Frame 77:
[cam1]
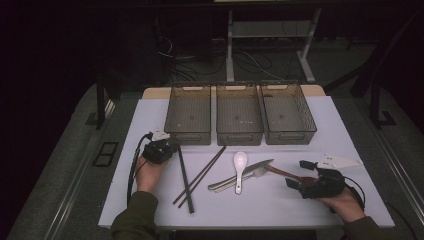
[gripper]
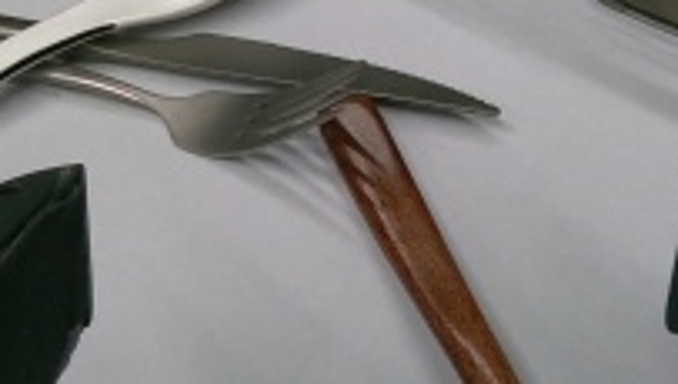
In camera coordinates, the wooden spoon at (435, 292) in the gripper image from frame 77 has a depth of 15.6 centimetres.
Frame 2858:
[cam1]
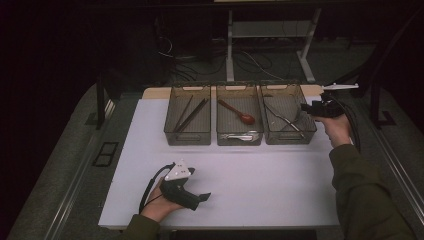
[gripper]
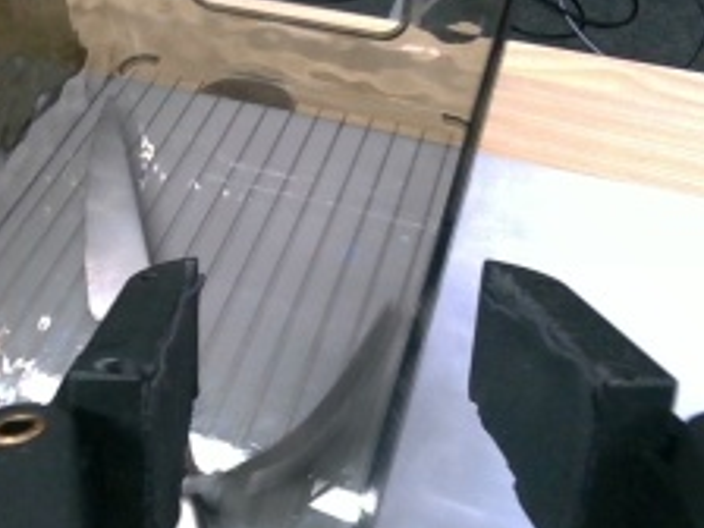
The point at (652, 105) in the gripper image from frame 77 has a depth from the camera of 18.8 centimetres.
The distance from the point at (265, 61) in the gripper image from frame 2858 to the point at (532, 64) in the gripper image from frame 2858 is 12.3 centimetres.
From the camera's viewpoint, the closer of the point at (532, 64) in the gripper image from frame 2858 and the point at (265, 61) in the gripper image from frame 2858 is the point at (265, 61) in the gripper image from frame 2858.
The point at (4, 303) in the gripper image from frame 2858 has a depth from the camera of 20.8 centimetres.
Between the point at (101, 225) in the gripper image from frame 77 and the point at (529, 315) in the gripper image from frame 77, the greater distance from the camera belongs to the point at (101, 225) in the gripper image from frame 77.
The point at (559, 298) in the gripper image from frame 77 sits 15.7 centimetres from the camera.
